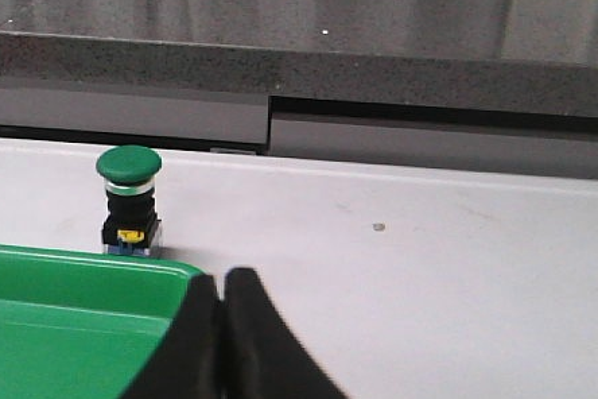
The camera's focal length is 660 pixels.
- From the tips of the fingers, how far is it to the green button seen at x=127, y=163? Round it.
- 28 centimetres
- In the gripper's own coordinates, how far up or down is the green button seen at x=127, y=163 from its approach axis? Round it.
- down: 8 centimetres
